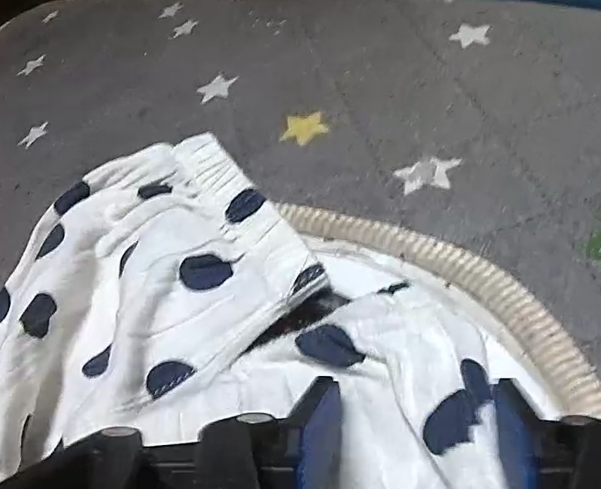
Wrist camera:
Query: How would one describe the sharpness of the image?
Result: Somewhat soft and grainy
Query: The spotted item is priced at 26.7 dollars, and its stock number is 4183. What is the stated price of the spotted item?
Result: 26.7 dollars
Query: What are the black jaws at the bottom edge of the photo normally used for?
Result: They are normally used for gripping and holding objects.
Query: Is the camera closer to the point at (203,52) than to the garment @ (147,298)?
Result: Nope.
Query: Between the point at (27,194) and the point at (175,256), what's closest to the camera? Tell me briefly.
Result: Looks like the point at (175,256).
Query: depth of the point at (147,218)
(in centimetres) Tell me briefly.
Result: 27.3 cm.
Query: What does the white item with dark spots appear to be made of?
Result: Soft fabric
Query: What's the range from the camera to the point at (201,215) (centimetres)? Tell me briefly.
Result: Around 26.1 cm.
